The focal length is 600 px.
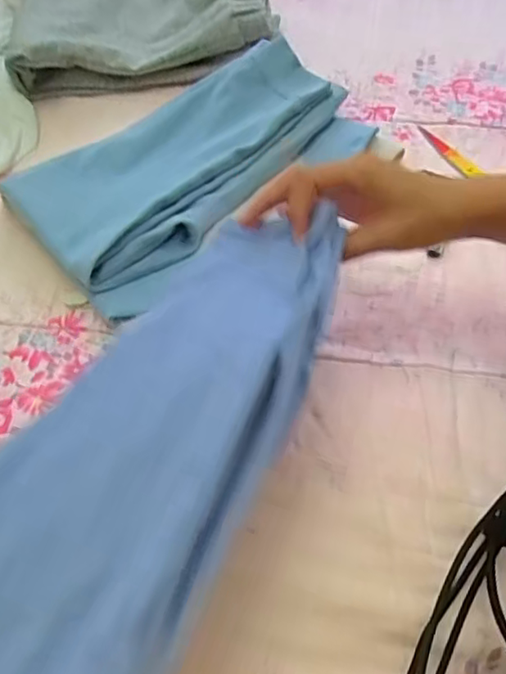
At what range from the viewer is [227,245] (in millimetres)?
412

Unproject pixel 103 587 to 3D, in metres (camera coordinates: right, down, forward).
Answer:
(-0.068, 0.115, 0.278)

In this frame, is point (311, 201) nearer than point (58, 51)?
Yes

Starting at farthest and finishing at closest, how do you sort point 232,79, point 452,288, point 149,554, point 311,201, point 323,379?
point 232,79 → point 452,288 → point 323,379 → point 311,201 → point 149,554

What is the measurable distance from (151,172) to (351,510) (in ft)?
1.119

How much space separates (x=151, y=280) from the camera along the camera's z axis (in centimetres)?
49.1

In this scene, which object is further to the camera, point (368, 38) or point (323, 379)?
point (368, 38)

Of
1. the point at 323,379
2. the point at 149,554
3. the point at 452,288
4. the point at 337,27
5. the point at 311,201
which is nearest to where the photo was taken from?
the point at 149,554

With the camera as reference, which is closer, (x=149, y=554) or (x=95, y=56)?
(x=149, y=554)

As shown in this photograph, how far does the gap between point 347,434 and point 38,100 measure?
486 mm

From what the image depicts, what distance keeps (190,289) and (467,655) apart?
293 mm

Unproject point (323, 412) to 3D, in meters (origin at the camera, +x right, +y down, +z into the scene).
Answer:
(0.052, 0.056, 0.442)

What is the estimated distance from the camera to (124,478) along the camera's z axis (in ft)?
0.992

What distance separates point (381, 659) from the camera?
1.218 feet

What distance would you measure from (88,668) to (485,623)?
259 mm

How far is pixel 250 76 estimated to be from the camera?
0.585 m

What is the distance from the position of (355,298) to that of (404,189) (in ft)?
0.458

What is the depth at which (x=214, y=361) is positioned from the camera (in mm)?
329

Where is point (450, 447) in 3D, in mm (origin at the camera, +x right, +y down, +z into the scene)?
(144, 80, 432)

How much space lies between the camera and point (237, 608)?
381 millimetres

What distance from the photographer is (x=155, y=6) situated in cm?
70.6

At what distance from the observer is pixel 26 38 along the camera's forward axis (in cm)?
62.2

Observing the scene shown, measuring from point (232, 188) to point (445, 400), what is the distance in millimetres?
258
